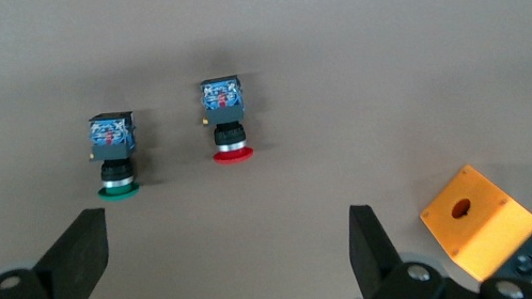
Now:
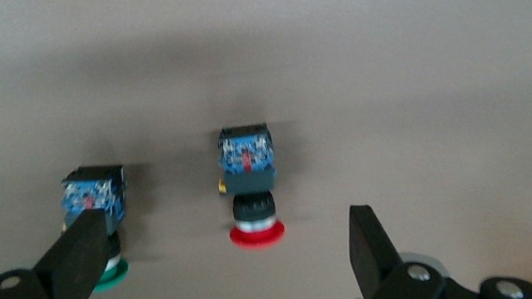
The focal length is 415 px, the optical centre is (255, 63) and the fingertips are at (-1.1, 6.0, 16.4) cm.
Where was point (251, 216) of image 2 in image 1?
[227, 140]
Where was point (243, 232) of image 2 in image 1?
[221, 151]
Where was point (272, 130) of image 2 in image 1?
[241, 78]
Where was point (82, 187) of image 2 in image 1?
[104, 124]
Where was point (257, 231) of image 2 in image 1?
[232, 151]
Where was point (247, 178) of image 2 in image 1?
[223, 112]
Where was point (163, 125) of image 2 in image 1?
[161, 79]
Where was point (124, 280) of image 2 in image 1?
[137, 195]
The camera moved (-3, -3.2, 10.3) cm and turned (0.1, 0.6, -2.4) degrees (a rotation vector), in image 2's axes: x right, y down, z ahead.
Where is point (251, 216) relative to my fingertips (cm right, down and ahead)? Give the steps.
Match in image 1: (227, 140)
Lens distortion: small
Without the rotation = (227, 140) rotated by (-0.1, -0.6, 2.4) degrees = (219, 139)
Disparity in y = 139 − 216 = -77 px
Pixels from centre = 139 − 63 = 76 px
Depth = (focal length × move down − pixels from centre × move ahead) ÷ disparity = (415 × (-3.2) − 76 × 10.3) ÷ (-77) = (-1328 − 782.8) ÷ (-77) = -2110.8 ÷ (-77) = 27.4 cm
Right of the camera = (x − centre x) × depth ÷ focal length = (251 − 255) × 27.4 ÷ 415 = -0.3 cm
Down from the camera = (y − centre y) × depth ÷ focal length = (216 − 63) × 27.4 ÷ 415 = 10.1 cm
Offset = (right, down, depth) − fingertips = (-0.3, 10.1, 27.4) − (-1.1, 6.0, 16.4) = (0.8, 4.1, 11.0) cm
Between the fingers? no
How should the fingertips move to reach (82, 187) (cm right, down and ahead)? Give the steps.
Match in image 1: (104, 124)
Lens distortion: small
Without the rotation = (104, 124) rotated by (-0.1, -0.6, 2.4) degrees = (97, 118)
Disparity in y = 118 − 187 = -69 px
Pixels from centre = 118 − 63 = 55 px
Depth = (focal length × move down − pixels from centre × move ahead) ÷ disparity = (415 × (-3.2) − 55 × 10.3) ÷ (-69) = (-1328 − 566.5) ÷ (-69) = -1894.5 ÷ (-69) = 27.5 cm
Right of the camera = (x − centre x) × depth ÷ focal length = (82 − 255) × 27.5 ÷ 415 = -11.5 cm
Down from the camera = (y − centre y) × depth ÷ focal length = (187 − 63) × 27.5 ÷ 415 = 8.2 cm
Offset = (right, down, depth) − fingertips = (-11.5, 8.2, 27.5) − (-1.1, 6.0, 16.4) = (-10.4, 2.2, 11.1) cm
Between the fingers? no
